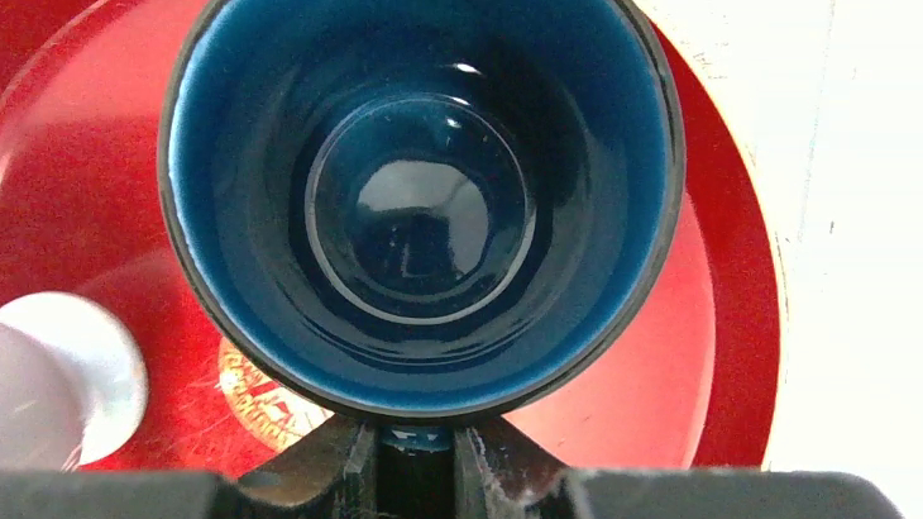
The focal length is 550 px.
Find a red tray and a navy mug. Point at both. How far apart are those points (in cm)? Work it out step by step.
Red tray: pixel (22, 210), depth ≈ 19.2 cm
Navy mug: pixel (420, 150), depth ≈ 14.4 cm
Offset across the image ≈ 14.1 cm
Depth offset = 19.2 - 14.4 = 4.8 cm
Total distance = √(offset across the image² + depth offset²) = √(14.1² + 4.8²) = 14.9 cm
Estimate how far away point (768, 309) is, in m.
0.170
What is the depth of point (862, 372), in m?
0.221
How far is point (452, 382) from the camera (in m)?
0.108
